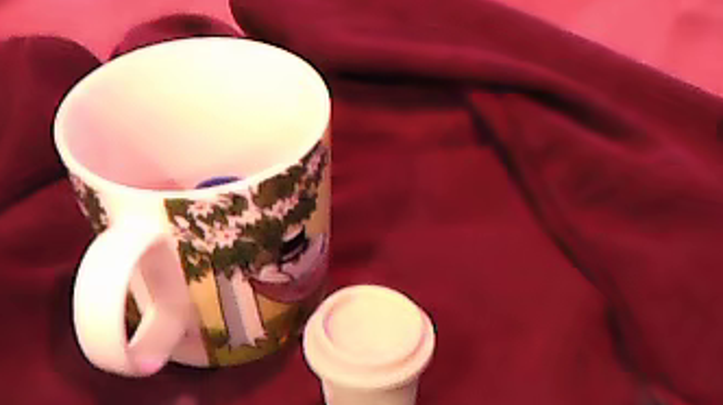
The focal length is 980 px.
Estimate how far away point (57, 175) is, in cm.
37.8
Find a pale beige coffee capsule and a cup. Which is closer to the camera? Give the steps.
Pale beige coffee capsule: pixel (371, 340), depth ≈ 27.4 cm
Cup: pixel (190, 142), depth ≈ 34.2 cm
Compare the depths: 27.4 < 34.2
Answer: pale beige coffee capsule
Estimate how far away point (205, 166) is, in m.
0.348
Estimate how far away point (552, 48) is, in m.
0.453
